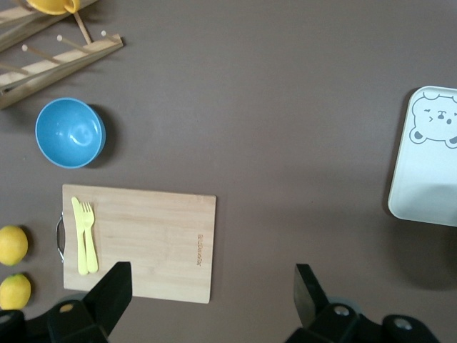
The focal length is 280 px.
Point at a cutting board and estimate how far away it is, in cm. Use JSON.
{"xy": [161, 231], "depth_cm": 59.0}
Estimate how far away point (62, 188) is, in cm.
60.3
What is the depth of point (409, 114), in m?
0.547
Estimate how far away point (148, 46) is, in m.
0.560
